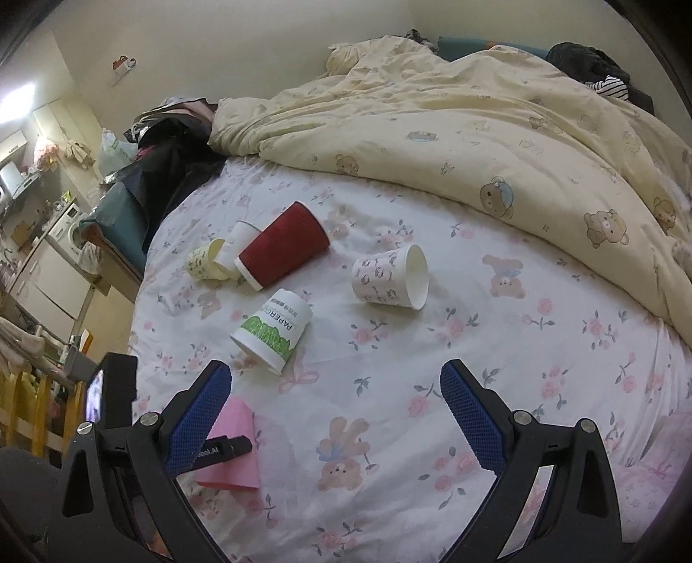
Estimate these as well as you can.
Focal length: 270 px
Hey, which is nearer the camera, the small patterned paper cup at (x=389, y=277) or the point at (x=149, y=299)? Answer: That's the small patterned paper cup at (x=389, y=277).
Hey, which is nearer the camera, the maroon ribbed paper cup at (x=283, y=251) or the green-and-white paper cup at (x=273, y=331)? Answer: That's the green-and-white paper cup.
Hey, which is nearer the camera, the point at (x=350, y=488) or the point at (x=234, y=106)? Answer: That's the point at (x=350, y=488).
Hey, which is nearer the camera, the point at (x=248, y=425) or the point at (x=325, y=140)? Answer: That's the point at (x=248, y=425).
